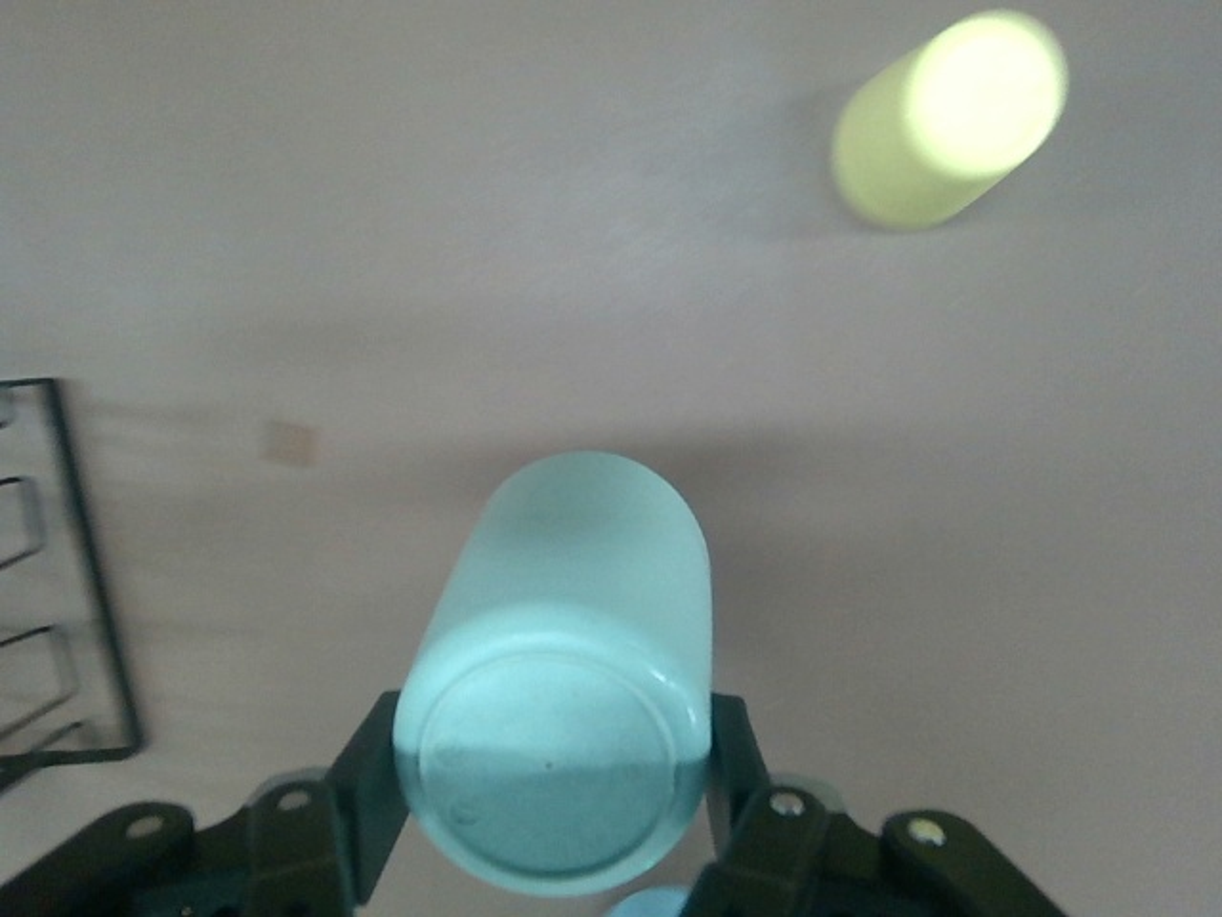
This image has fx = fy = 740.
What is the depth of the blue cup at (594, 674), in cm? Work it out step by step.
Physical size ≈ 5.2 cm
Opposite edges: (410, 670), (708, 677)
Apparent size = √((708 - 410)² + (677 - 670)²) = 298 px
Distance = focal length × physical size / apparent size = 740 × 5.2 / 298 = 12.9 cm
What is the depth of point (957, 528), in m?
0.38
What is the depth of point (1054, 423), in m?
0.37
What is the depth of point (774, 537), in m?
0.39
